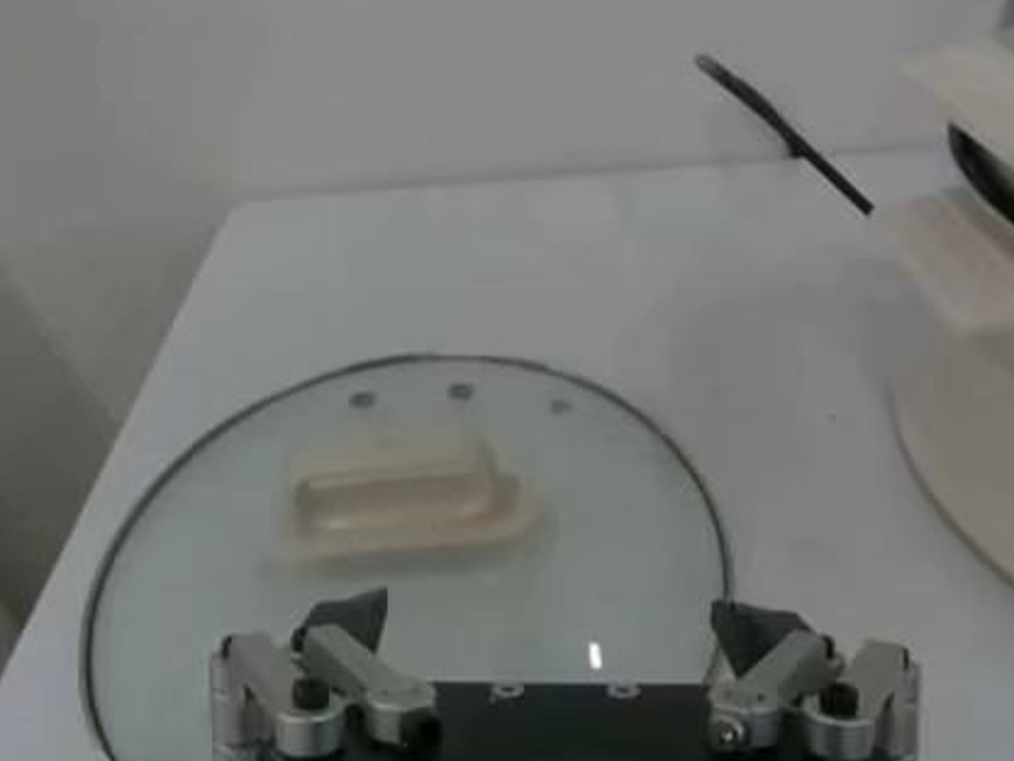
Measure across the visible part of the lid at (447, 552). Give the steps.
Physical size ≈ 28.6 cm
Edges: (83, 698), (683, 459)
Size in the image = √((683 - 83)² + (698 - 459)²) = 646 px
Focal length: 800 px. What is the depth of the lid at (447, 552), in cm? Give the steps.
Depth = focal length · physical size / size in the image = 800 · 28.6 / 646 = 35.4 cm
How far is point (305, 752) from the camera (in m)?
0.14
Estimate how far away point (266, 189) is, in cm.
63.5
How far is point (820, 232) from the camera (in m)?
0.56
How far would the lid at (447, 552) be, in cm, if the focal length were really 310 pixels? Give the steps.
Depth = focal length · physical size / size in the image = 310 · 28.6 / 646 = 13.7 cm
